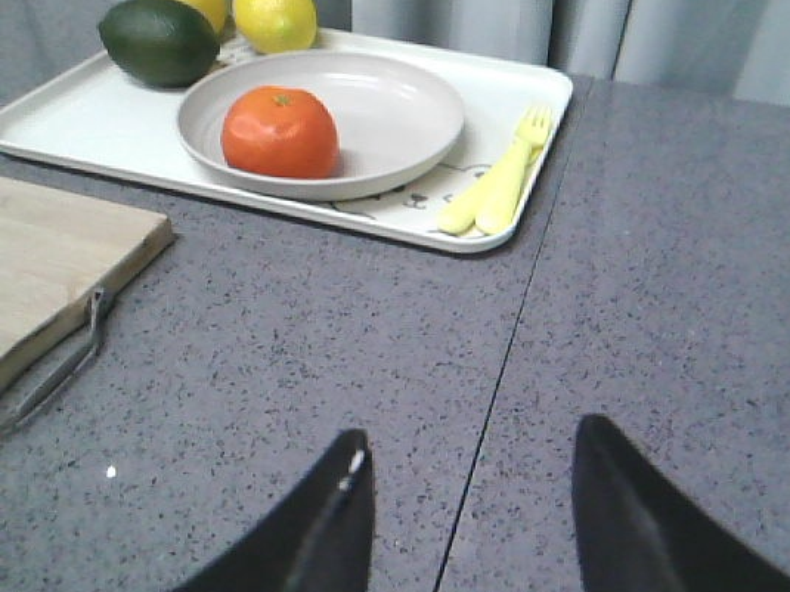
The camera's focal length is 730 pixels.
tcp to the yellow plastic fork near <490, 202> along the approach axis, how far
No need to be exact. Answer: 0.35 m
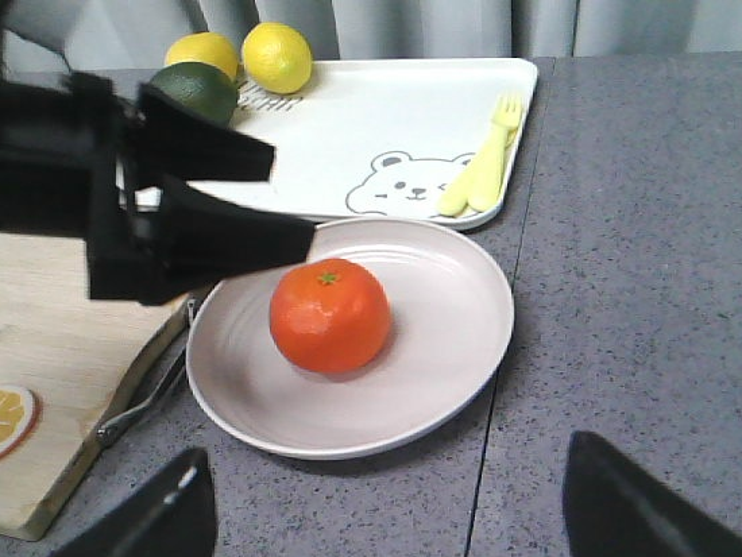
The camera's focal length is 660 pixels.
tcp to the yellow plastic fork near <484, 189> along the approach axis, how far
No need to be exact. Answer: 0.40 m
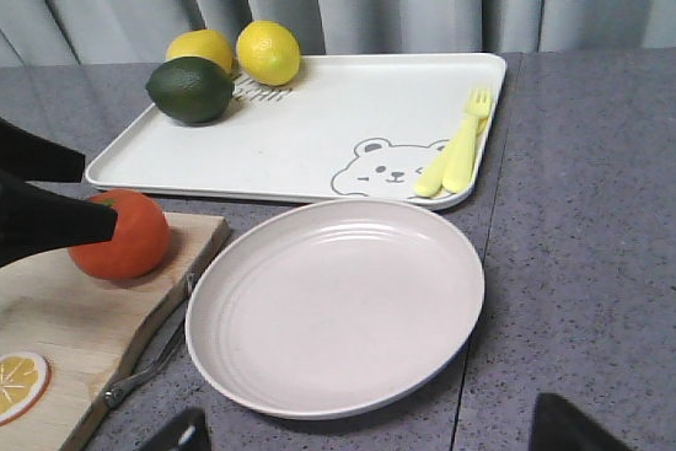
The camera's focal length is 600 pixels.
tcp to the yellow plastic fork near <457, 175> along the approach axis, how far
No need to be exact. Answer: 0.40 m
